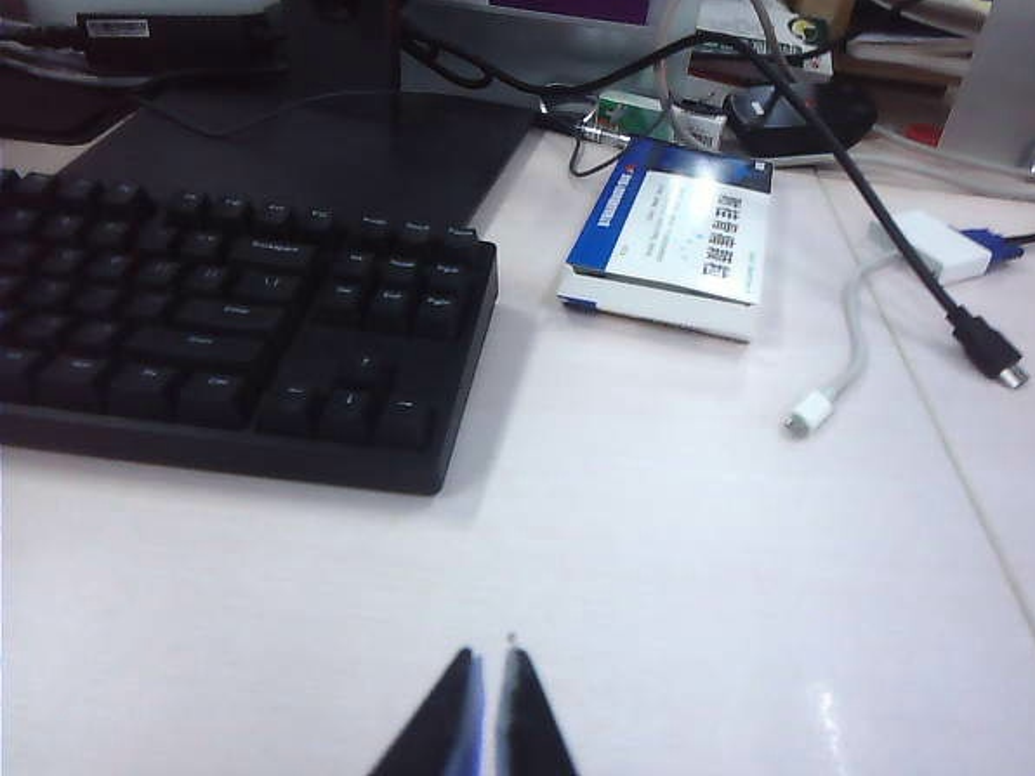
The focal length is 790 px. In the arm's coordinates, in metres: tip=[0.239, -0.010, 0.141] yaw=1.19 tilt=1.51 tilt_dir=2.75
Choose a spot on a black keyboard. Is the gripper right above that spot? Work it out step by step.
Black keyboard: at (228, 327)
Spot straight below the gripper: below the image
Error right in the image ~ -0.115 m
Error up in the image ~ 0.195 m
Image right, in the arm's axes = (cos(yaw), sin(yaw)) = (cos(1.19), sin(1.19)) = (0.372, 0.928)
Image up, in the arm's axes = (-sin(yaw), cos(yaw)) = (-0.928, 0.372)
Move = error right * image right + error up * image up = -0.115 * (0.372, 0.928) + 0.195 * (-0.928, 0.372) = (-0.224, -0.034) m
New position = tip + move = (0.239, -0.010) + (-0.224, -0.034) = (0.015, -0.044) m
Length of the move = sqrt((-0.224)**2 + (-0.034)**2) = 0.227 m
Lined up (within 0.02 m)? 0.227 >= 0.02, so no
